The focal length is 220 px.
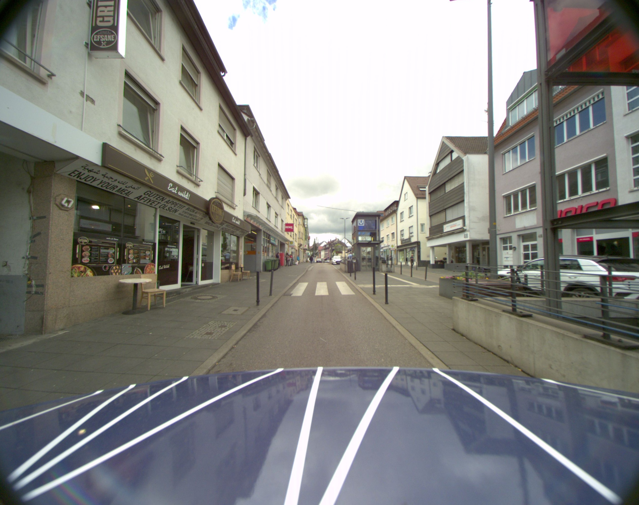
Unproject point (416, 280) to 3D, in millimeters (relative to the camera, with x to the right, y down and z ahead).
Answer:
(5690, 1535, 13355)

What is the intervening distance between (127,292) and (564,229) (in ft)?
27.6

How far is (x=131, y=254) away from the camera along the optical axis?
5.58m

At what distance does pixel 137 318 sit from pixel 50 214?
259cm

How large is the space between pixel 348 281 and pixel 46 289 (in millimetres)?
11075

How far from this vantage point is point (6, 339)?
3705 mm

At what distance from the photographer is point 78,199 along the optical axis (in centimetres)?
440

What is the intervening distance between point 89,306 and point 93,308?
4.0 inches

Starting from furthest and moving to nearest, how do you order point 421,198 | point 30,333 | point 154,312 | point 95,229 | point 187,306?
point 421,198, point 95,229, point 187,306, point 154,312, point 30,333

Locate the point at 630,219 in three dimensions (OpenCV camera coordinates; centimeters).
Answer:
(324, -37, 235)

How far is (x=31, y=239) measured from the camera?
12.4ft

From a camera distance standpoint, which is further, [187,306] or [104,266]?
[187,306]

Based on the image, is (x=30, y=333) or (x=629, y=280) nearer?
(x=30, y=333)

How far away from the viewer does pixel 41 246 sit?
3.78m

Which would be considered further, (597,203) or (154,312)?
(597,203)

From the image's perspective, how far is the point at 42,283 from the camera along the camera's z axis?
12.4 ft

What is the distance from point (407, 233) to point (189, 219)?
31.3 metres

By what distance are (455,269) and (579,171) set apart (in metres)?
11.6

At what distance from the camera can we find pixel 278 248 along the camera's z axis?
24993mm

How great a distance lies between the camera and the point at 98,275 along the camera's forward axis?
4.78 metres

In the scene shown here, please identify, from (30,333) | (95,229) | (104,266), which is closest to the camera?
(30,333)

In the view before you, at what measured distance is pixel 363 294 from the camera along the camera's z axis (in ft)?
28.9

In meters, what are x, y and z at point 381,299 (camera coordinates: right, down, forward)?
(2.10, 1.53, 7.68)
